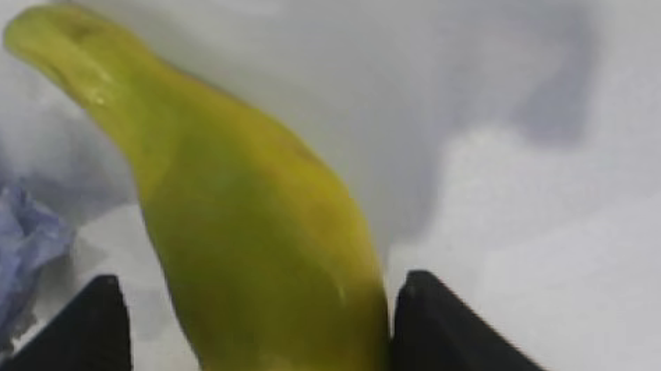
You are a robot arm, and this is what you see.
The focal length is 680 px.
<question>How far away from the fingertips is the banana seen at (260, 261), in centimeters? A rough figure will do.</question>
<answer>Close to 2 cm.</answer>
